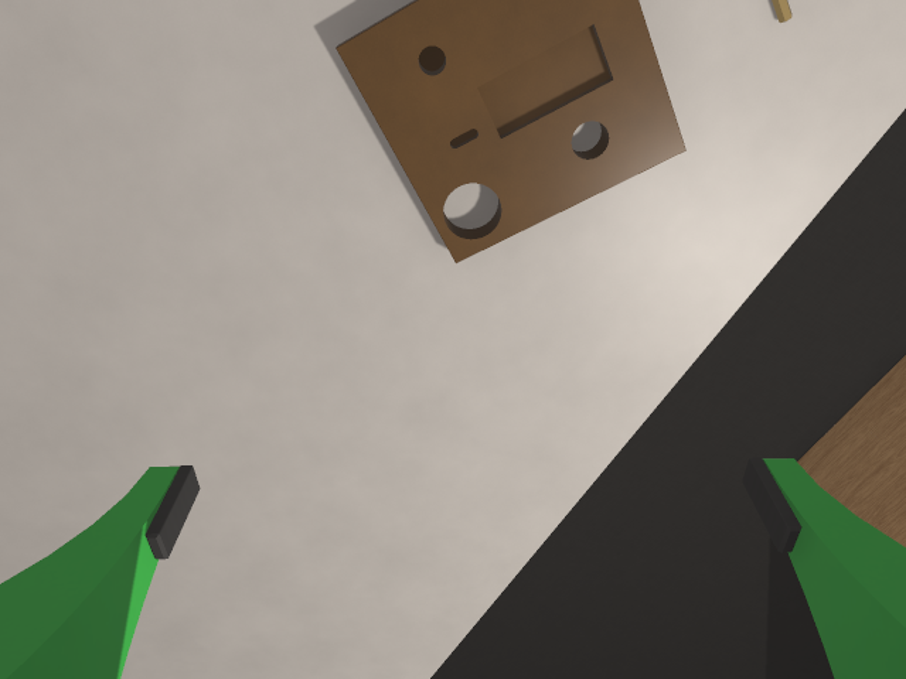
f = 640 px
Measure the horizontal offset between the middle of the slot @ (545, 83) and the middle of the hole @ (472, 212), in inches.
3.4

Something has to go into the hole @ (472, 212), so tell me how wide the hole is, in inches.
1.5

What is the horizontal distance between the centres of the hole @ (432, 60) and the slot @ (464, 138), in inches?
1.9

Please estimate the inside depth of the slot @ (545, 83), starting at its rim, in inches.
0.3

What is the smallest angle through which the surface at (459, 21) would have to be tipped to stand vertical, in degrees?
90

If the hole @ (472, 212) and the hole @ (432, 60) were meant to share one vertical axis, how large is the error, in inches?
3.6

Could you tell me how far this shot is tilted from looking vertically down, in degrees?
31

